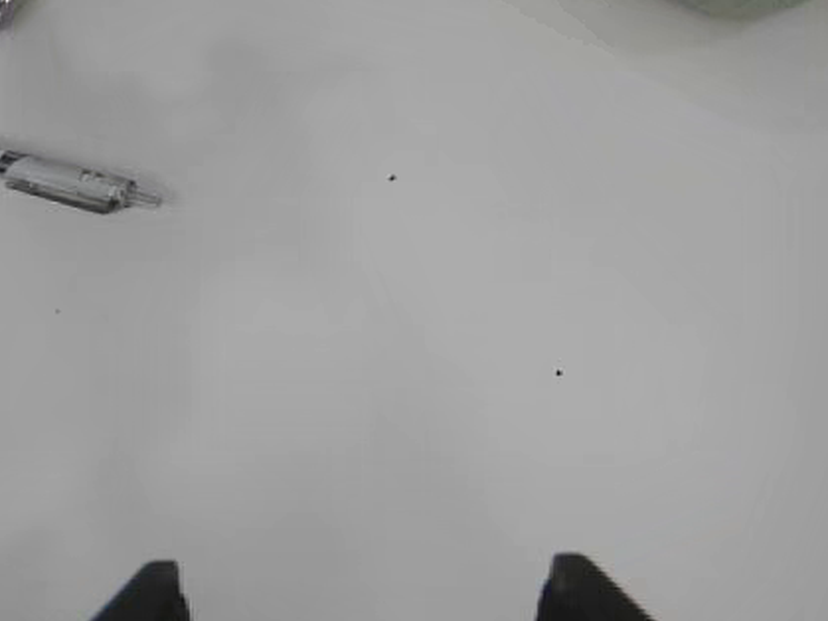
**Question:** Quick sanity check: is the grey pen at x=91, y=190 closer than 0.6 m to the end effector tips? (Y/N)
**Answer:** Y.

